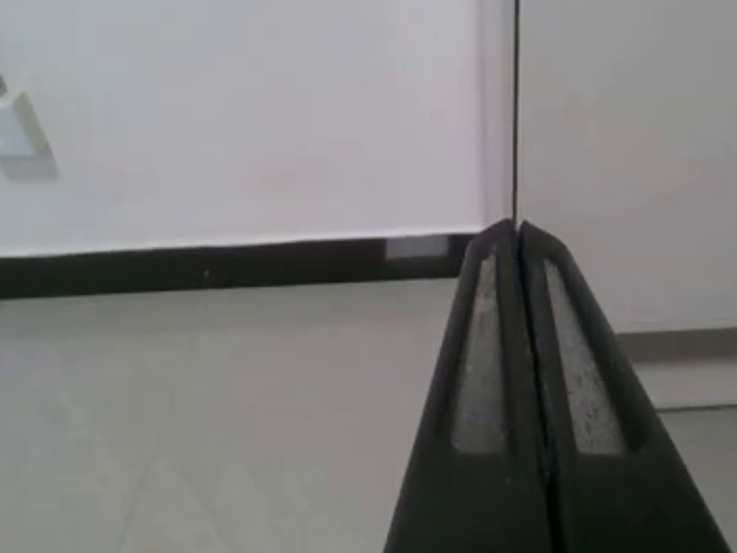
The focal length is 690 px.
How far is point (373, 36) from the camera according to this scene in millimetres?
666

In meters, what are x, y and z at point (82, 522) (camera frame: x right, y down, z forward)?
(-0.257, 0.224, 0.654)

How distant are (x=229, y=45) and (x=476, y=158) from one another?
0.275 metres

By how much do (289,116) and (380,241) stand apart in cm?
17.6

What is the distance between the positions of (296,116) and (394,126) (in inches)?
4.03

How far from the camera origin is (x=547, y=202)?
0.496 m

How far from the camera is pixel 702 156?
0.465 meters

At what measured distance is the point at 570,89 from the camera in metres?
0.440

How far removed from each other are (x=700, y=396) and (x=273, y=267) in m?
0.496

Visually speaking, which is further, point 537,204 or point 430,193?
point 430,193

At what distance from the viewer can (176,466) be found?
68.2 centimetres

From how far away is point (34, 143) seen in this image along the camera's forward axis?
2.464 ft

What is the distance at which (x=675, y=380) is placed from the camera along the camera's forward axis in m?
0.653

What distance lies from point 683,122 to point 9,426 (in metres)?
0.705

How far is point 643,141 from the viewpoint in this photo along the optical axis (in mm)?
461

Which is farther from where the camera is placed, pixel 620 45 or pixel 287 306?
pixel 287 306

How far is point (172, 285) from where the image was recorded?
85.1 cm

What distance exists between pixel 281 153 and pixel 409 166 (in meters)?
0.138

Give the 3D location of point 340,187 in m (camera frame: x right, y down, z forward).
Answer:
(-0.030, -0.099, 0.770)

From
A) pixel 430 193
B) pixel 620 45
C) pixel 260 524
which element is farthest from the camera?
pixel 430 193

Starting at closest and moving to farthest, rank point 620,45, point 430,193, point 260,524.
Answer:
1. point 620,45
2. point 260,524
3. point 430,193

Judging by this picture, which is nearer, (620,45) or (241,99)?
(620,45)

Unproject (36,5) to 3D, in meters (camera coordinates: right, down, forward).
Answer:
(-0.308, -0.255, 0.678)
